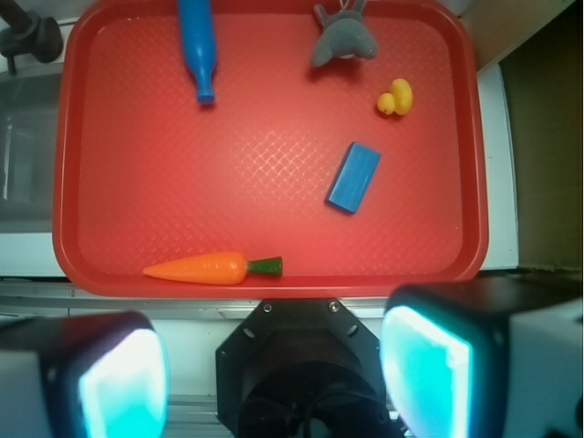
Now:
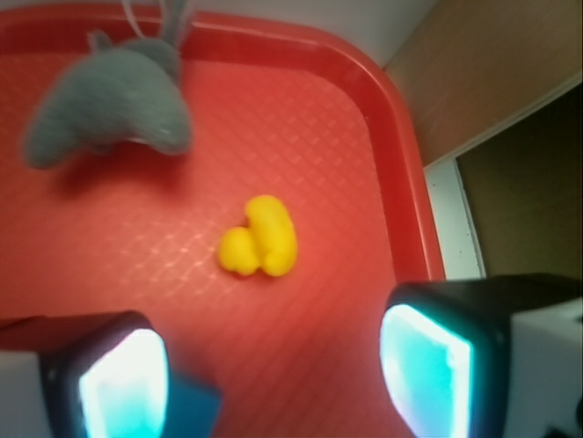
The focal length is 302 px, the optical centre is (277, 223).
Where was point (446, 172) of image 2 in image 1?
[493, 77]
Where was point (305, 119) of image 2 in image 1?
[415, 46]
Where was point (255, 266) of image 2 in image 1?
[393, 110]
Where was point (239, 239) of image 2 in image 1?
[387, 96]
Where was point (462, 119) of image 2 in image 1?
[494, 46]
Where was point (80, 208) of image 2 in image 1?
[319, 86]
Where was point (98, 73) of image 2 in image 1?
[344, 28]
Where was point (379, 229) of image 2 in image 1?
[450, 102]
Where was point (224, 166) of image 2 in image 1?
[377, 69]
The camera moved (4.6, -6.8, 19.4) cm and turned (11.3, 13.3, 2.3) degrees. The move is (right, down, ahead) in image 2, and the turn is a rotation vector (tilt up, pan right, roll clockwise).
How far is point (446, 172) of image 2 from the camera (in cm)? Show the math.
Same point in image 1: (493, 77)
Lens distortion: too large to triangulate
Depth by eye ≈ 18.2 cm
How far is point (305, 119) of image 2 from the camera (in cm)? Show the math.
Same point in image 1: (415, 46)
Lens distortion: too large to triangulate
Depth by eye ≈ 15.8 cm
